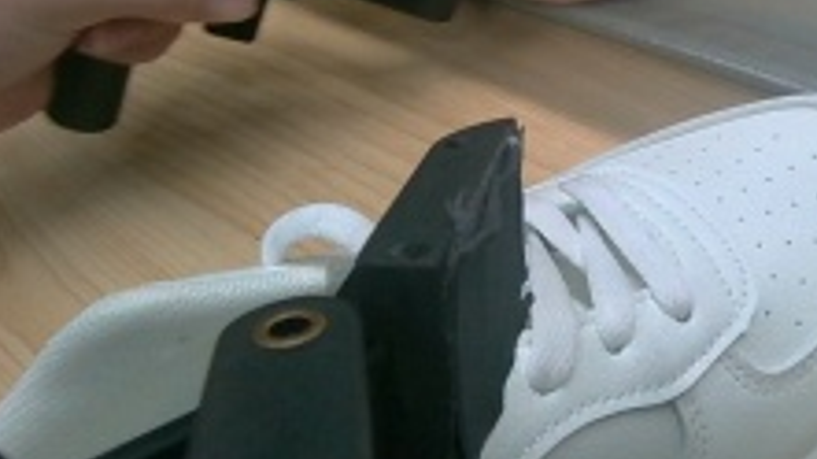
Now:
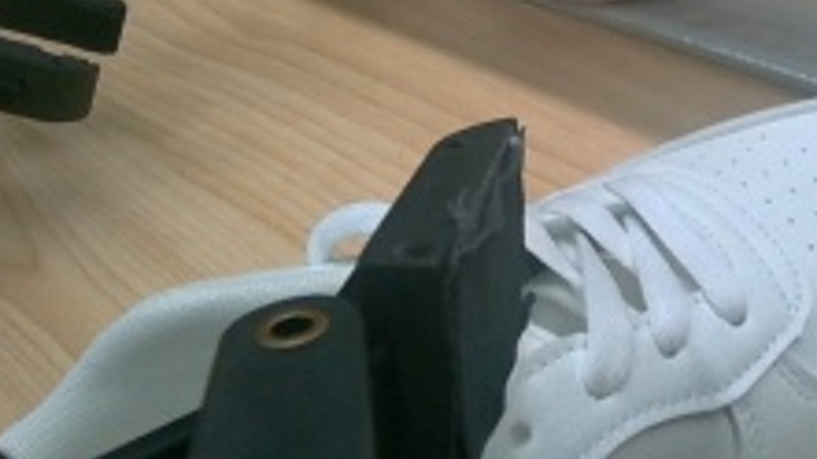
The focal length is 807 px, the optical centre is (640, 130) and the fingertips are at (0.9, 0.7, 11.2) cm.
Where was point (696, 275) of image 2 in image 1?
[644, 273]
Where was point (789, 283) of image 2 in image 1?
[736, 280]
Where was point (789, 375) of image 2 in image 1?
[734, 370]
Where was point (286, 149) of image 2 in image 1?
[258, 152]
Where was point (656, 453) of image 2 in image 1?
[598, 447]
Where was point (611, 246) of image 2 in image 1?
[563, 245]
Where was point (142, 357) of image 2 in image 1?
[97, 356]
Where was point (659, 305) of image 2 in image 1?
[606, 302]
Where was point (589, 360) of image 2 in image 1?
[533, 357]
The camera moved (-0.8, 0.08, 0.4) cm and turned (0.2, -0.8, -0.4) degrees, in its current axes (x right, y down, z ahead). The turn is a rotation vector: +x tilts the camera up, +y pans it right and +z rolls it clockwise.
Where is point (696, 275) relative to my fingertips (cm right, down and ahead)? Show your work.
Same point in image 1: (644, 273)
Lens distortion: small
With the camera's turn undone = (644, 273) rotated by (-0.2, 0.8, 0.4) degrees = (654, 276)
Parallax in x = 654 − 696 = -42 px
Pixels from centre = 654 − 640 = 14 px
Depth = (focal length × move right − pixels from centre × move ahead) / parallax = (807 × (-0.8) − 14 × 0.4) / (-42) = (-645.6 − 5.6) / (-42) = -651.2 / (-42) = 15.5 cm
Right of the camera = (x − centre x) × depth / focal length = (696 − 640) × 15.5 / 807 = 1.1 cm
Down from the camera = (y − centre y) × depth / focal length = (275 − 130) × 15.5 / 807 = 2.8 cm
From the fingertips = (right, down, depth) − fingertips = (1.1, 2.8, 15.5) − (0.9, 0.7, 11.2) = (0.2, 2.1, 4.3) cm
Would closing now pinch that exact spot? no
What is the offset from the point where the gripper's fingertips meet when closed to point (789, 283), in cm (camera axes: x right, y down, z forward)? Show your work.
Same point in image 1: (736, 280)
Lens distortion: small
With the camera's turn undone = (736, 280) rotated by (-0.2, 0.8, 0.4) degrees = (746, 284)
Parallax in x = 746 − 789 = -43 px
Pixels from centre = 746 − 640 = 106 px
Depth = (focal length × move right − pixels from centre × move ahead) / parallax = (807 × (-0.8) − 106 × 0.4) / (-43) = (-645.6 − 42.4) / (-43) = -688 / (-43) = 16.0 cm
Right of the camera = (x − centre x) × depth / focal length = (789 − 640) × 16.0 / 807 = 3.0 cm
Down from the camera = (y − centre y) × depth / focal length = (283 − 130) × 16.0 / 807 = 3.0 cm
From the fingertips = (right, down, depth) − fingertips = (3.0, 3.0, 16.0) − (0.9, 0.7, 11.2) = (2.1, 2.3, 4.8) cm
Would closing now pinch that exact spot? no
